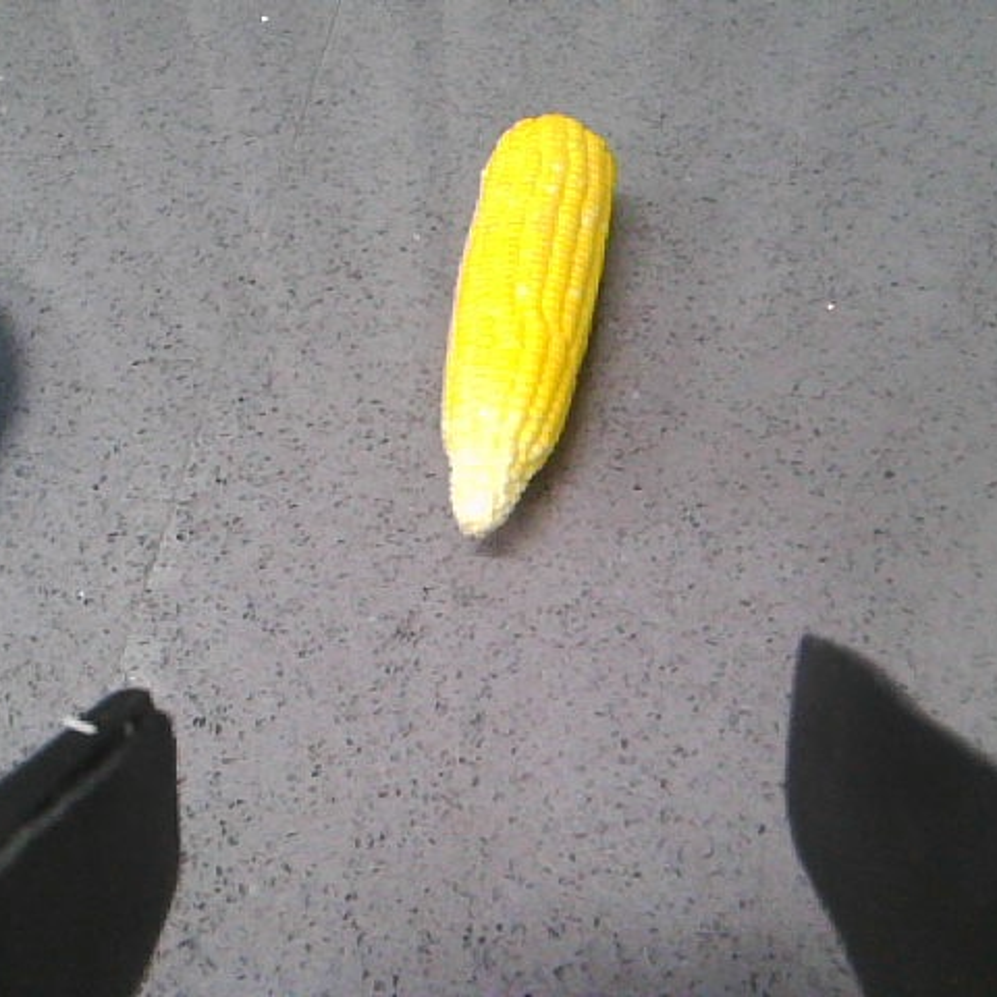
Would the corn at pixel (524,302) make it through a 7 centimeters-wide passage? Answer in JSON.

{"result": true}

I'd like the distance from the camera to the corn at pixel (524,302). Answer in cm. Answer in JSON.

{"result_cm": 33.6}

